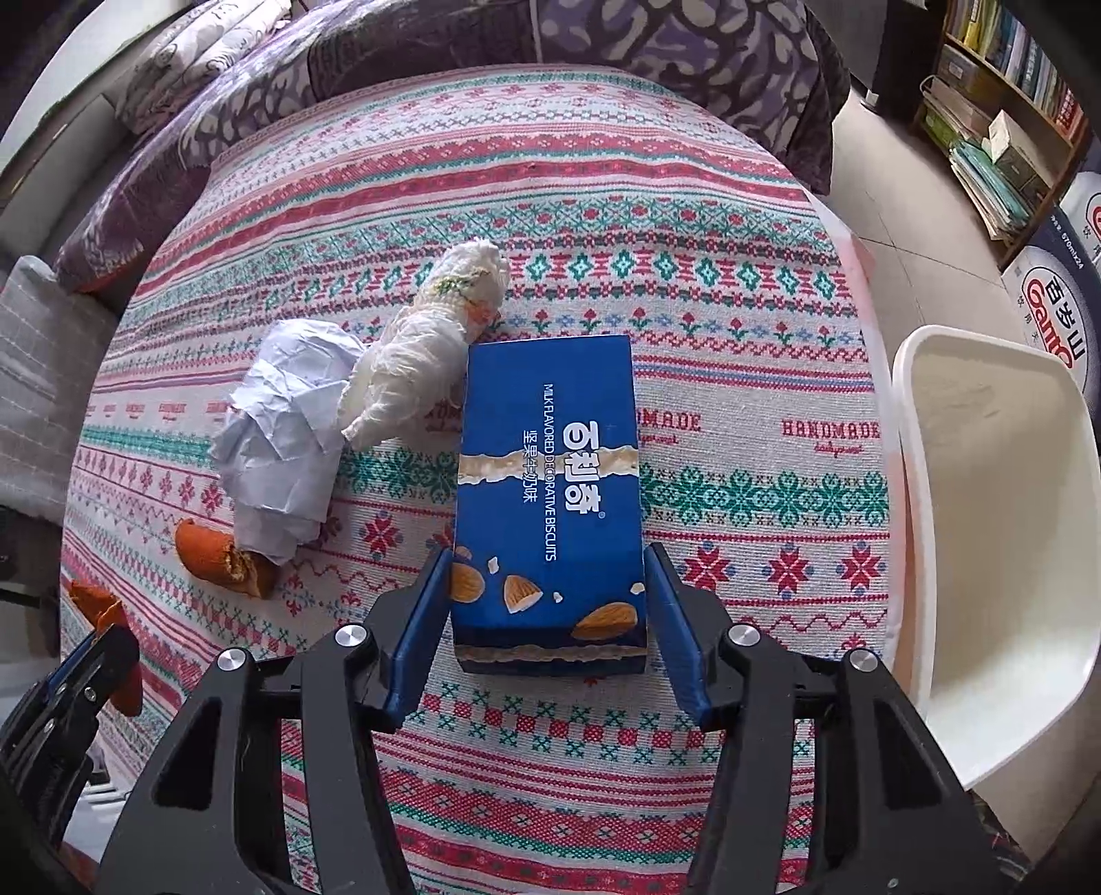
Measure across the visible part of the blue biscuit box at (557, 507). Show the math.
True size ≈ 5.2 cm
Opposite edges: (457, 511), (639, 504)
Size in the image = sqrt((639 - 457)^2 + (511 - 504)^2) = 182 px
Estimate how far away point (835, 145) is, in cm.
52.6
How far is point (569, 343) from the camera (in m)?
0.134
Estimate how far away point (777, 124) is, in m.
0.270
